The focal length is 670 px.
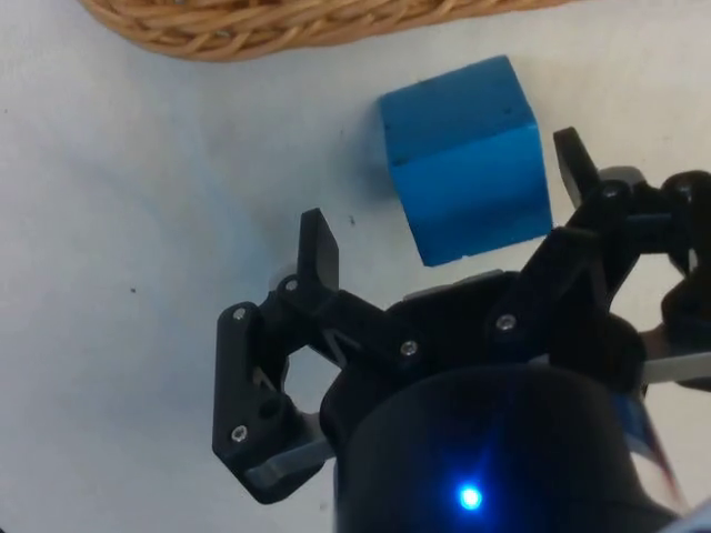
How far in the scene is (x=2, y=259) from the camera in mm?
308

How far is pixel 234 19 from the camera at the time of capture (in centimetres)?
18.2

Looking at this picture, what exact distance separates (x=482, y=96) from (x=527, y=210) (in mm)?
43

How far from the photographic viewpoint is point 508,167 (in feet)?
0.736

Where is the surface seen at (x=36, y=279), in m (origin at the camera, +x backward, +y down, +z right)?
(-0.317, 0.000, -0.150)

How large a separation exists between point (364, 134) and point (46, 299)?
0.175 meters

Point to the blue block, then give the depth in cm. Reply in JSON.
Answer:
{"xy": [468, 158], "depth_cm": 22.2}

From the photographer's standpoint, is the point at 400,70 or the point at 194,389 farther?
the point at 194,389

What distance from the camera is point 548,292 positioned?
140 millimetres

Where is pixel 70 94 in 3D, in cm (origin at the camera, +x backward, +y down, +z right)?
(-25.6, -6.9, -10.8)

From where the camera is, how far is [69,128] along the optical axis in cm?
26.5

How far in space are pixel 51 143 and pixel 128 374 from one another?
5.59 inches

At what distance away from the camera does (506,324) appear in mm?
136

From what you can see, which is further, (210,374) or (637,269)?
(210,374)

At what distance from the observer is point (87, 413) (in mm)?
387

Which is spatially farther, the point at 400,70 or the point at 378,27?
the point at 400,70

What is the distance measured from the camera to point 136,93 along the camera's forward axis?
25.7 centimetres

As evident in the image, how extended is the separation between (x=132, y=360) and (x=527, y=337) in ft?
0.895
